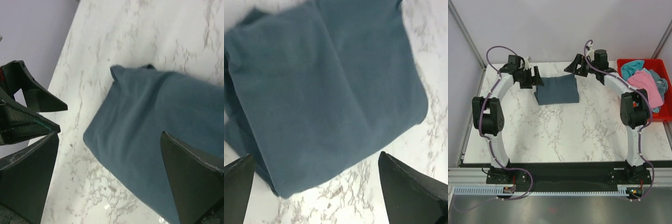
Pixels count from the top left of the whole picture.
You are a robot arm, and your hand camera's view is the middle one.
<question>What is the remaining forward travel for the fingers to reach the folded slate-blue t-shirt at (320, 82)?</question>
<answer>117mm</answer>
